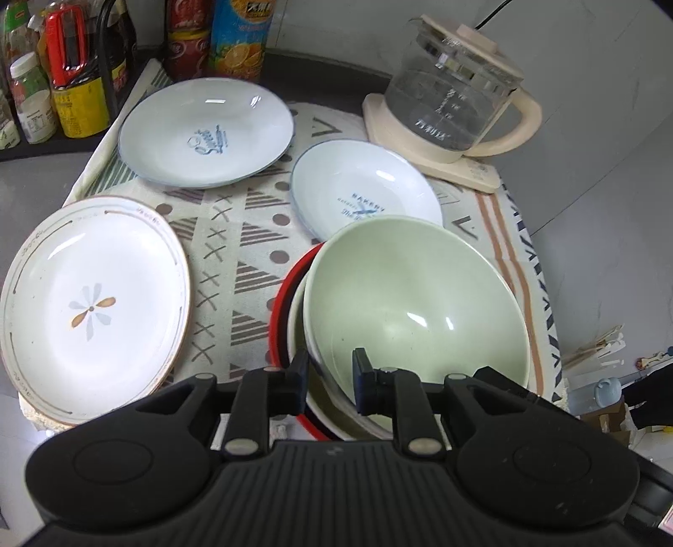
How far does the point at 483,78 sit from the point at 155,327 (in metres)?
0.409

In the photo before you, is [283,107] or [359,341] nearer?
[359,341]

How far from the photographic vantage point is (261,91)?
1.098 ft

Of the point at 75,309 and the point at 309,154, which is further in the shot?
the point at 309,154

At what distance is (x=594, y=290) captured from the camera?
2.318 ft

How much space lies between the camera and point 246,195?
1.002ft

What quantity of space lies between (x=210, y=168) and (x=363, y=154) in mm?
176

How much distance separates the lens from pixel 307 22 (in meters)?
0.346

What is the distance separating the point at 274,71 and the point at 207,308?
0.370 metres

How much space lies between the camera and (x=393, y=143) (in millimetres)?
375

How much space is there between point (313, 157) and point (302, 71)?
211 mm

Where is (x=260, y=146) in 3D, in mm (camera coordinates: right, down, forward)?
(-83, -154, 328)

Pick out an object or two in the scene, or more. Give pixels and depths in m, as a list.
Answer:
- flower-patterned white plate (90,311): 0.207 m
- tablecloth (244,236): 0.283 m
- pale green bowl (414,303): 0.223 m
- red-rimmed dish (280,324): 0.178 m

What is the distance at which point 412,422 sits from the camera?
7.1 centimetres

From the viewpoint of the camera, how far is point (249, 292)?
264 mm

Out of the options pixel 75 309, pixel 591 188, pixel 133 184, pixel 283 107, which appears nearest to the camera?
pixel 75 309

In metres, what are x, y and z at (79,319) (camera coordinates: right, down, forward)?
(-0.217, 0.032, 0.201)

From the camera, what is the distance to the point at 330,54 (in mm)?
402
